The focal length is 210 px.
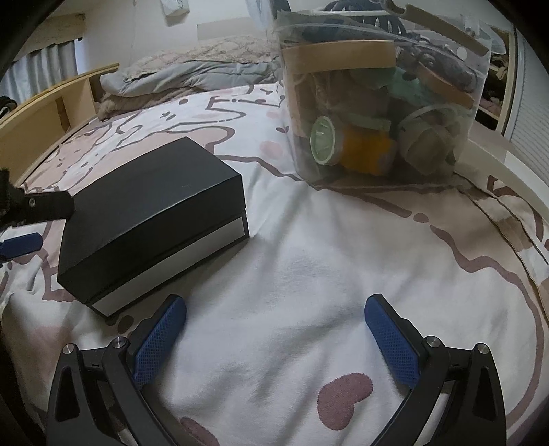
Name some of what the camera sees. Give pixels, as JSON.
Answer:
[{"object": "clear plastic bin", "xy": [381, 103]}, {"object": "white ledge", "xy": [497, 161]}]

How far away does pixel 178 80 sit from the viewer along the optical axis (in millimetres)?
605

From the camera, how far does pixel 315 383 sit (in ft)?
0.226

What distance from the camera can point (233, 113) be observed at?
35.6 cm

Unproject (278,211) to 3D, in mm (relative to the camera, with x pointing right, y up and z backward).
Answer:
(2, 17, -148)

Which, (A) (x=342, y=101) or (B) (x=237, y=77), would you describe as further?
(B) (x=237, y=77)

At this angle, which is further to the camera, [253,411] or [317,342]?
[317,342]

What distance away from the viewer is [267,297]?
100 mm

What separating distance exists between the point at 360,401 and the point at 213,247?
0.350 ft

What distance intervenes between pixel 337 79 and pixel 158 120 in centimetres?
43.7

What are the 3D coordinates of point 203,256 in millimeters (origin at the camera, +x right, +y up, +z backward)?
(-41, -12, -115)

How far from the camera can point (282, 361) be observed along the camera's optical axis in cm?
7.7

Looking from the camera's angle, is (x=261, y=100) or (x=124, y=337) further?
(x=261, y=100)

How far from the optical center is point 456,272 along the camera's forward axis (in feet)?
0.314

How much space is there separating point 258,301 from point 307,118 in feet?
0.565

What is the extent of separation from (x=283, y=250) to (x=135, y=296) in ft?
0.294

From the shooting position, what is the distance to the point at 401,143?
16.2 centimetres

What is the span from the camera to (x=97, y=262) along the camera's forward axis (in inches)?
2.79
